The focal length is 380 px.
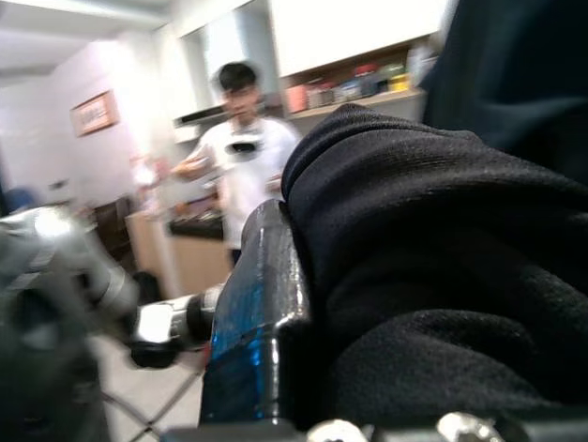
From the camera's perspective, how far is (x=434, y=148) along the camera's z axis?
6.3cm

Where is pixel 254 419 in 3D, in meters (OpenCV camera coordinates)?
(-0.006, 0.031, 0.059)

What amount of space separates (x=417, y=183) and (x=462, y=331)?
24 mm

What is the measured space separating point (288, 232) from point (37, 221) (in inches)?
12.27

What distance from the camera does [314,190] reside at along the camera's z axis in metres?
0.072

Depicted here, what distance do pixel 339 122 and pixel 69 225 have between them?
0.325 metres

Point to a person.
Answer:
[240,156]

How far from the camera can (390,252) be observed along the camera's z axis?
0.197 feet

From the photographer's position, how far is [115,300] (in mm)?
377

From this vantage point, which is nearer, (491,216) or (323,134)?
(491,216)

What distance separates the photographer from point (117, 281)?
0.385 metres

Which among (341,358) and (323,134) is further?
(323,134)

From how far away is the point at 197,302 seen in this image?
0.436 meters

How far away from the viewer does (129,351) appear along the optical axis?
0.404 meters

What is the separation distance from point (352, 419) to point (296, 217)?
36 mm

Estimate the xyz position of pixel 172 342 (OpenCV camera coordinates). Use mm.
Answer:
(-133, 133, 411)

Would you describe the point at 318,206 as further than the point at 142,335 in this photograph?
No

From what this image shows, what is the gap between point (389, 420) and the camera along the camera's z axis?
0.053m
